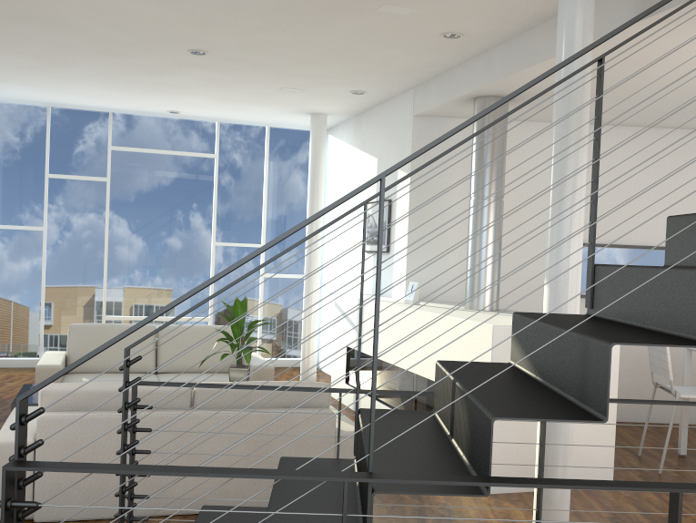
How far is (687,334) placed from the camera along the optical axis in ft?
6.14

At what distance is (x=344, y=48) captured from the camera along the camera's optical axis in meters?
4.91

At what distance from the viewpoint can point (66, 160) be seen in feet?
24.8

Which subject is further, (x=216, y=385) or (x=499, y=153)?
(x=499, y=153)

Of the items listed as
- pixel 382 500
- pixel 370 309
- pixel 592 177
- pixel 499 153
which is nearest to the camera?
pixel 592 177

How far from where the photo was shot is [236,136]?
26.4ft

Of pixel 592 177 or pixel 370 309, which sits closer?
pixel 592 177

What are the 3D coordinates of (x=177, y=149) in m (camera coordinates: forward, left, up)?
(7.87, 1.65, 1.08)

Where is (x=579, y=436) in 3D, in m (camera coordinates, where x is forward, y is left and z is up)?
(4.14, -1.20, -0.91)

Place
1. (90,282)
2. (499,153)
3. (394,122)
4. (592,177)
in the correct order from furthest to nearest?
(90,282) → (394,122) → (499,153) → (592,177)

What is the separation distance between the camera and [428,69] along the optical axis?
535 centimetres

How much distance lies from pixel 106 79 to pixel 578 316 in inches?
185

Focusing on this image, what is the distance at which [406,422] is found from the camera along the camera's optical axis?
2409 mm

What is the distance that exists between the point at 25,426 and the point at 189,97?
5.32m

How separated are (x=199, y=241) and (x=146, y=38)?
10.7ft

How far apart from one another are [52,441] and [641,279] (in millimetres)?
2425

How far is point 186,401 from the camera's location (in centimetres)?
356

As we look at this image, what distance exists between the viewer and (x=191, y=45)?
4993 millimetres

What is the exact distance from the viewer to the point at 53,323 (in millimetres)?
7556

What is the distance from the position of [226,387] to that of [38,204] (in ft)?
18.1

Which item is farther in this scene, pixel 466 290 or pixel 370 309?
pixel 370 309

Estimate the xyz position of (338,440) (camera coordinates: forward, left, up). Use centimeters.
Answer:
(267, 3, -59)

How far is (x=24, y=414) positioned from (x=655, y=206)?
207 inches
